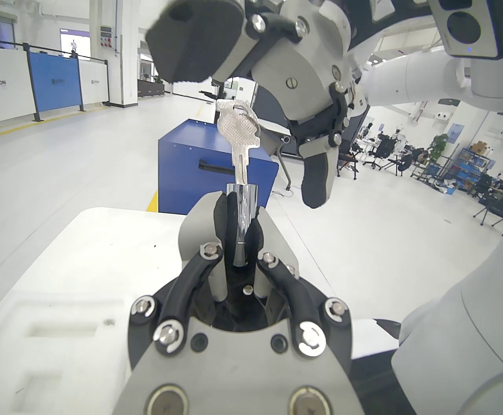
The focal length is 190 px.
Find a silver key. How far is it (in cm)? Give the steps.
Position in the image: (238, 127)
Opposite edges: (237, 100), (239, 183)
Apparent span = √((239 - 237)² + (183 - 100)²) = 83 px
Actual span ≈ 5.2 cm
Distance = focal length × actual span / apparent span = 190 × 5.2 / 83 = 11.9 cm
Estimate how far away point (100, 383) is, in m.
0.223
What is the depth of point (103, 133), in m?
3.002
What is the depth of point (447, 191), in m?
4.740
